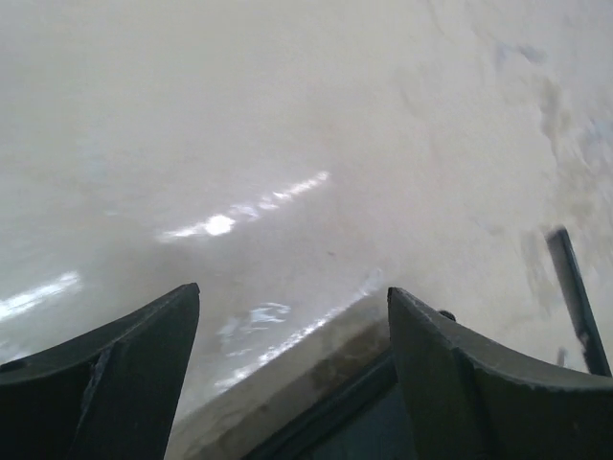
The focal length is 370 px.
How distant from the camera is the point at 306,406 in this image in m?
0.24

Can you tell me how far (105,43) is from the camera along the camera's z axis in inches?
8.42

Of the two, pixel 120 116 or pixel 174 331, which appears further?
pixel 120 116

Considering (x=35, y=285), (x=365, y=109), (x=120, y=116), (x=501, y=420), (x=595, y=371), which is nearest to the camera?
(x=501, y=420)

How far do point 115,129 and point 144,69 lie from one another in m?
0.04

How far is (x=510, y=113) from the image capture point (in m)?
0.33

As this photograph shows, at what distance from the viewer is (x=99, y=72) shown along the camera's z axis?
0.21 meters

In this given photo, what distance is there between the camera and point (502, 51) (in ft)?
1.08

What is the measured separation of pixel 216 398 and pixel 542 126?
14.04 inches

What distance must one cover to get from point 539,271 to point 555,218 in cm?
5.3

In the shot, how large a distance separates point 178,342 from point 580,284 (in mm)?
371

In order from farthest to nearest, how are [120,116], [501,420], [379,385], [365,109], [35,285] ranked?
[365,109]
[379,385]
[120,116]
[35,285]
[501,420]

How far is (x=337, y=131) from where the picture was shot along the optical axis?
26.5 cm

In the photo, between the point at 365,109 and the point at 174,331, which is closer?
the point at 174,331

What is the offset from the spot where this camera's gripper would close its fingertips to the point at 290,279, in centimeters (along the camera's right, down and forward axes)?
(-0.6, 0.6, 9.7)

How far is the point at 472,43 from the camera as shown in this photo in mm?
319

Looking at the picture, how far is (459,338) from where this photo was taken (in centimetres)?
9.0

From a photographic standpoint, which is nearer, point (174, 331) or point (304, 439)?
point (174, 331)

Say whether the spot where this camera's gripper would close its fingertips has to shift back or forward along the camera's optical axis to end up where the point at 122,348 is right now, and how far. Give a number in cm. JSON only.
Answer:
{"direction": "back", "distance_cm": 6.3}

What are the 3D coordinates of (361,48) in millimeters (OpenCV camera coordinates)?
(36, -138, 277)

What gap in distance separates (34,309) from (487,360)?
21.6 cm

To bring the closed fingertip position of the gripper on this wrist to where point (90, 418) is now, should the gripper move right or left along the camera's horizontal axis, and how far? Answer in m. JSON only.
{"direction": "left", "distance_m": 0.036}

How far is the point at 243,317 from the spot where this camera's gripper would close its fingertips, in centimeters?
9.5

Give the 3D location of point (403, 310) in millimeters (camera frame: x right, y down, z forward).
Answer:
(30, 25, 121)

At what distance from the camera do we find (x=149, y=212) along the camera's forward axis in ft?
0.71

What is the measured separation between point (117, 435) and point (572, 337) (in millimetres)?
386

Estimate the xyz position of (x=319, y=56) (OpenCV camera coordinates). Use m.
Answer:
(0.005, -0.126, 0.264)
